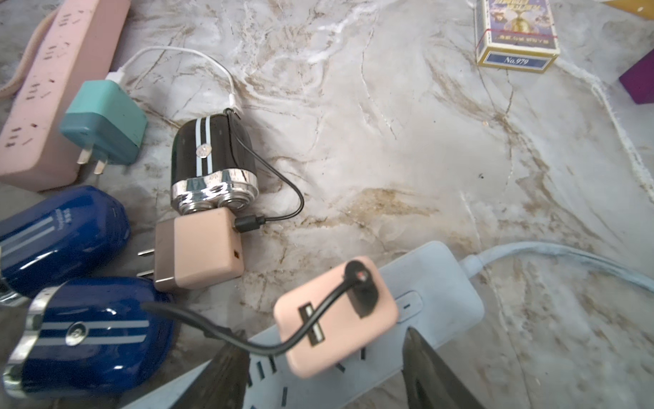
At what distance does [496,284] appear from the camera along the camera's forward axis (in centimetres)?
15.4

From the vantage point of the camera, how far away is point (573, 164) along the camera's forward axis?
0.604ft

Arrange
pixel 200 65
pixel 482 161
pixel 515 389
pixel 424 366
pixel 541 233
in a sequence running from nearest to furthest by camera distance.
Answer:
pixel 424 366, pixel 515 389, pixel 541 233, pixel 482 161, pixel 200 65

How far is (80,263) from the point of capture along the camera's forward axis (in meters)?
0.147

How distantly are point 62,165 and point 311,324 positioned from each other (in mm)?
225

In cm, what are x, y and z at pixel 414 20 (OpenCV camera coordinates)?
(9.1, -17.9, 25.1)

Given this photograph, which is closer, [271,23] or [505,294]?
[505,294]

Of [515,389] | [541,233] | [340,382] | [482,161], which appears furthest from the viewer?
[482,161]

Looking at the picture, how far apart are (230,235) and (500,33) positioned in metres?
0.274

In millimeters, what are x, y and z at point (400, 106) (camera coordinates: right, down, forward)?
(64, -79, 209)

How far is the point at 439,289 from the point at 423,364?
0.192ft

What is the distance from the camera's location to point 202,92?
0.223 metres

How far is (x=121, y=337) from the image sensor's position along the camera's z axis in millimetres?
123

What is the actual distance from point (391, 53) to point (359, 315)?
23.2 cm

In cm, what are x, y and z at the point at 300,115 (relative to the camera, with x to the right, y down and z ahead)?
(-2.4, -7.2, 20.9)

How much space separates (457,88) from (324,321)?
22.1cm

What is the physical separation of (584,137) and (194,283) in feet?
0.995

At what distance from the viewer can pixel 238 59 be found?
23.7 cm

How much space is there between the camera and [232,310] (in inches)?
6.03

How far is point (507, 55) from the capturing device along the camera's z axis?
0.212 meters

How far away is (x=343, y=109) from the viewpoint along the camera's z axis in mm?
210

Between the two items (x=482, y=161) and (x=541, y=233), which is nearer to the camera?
(x=541, y=233)

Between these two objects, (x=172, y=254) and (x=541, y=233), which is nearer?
(x=172, y=254)
